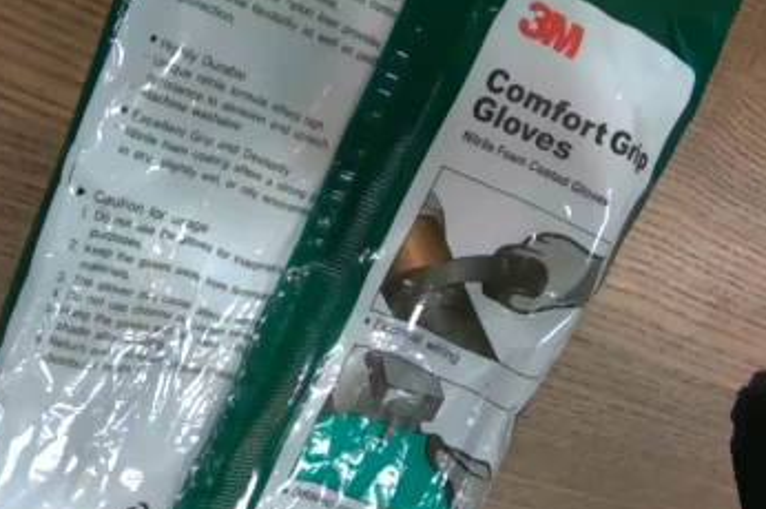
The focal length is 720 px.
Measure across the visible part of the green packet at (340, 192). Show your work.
Physical size: about 12.8 cm
Opposite edges: (83, 97), (598, 287)
Size in pixels = sqrt((598 - 83)^2 + (287 - 97)^2) = 549 px
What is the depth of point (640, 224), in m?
0.197
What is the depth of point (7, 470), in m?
0.150
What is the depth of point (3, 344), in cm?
14.6
